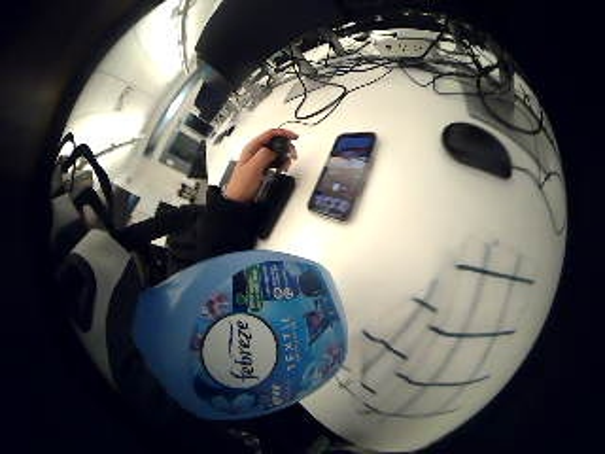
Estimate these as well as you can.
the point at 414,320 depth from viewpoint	3.7 inches
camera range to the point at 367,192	7.0 inches
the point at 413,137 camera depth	6.0 inches
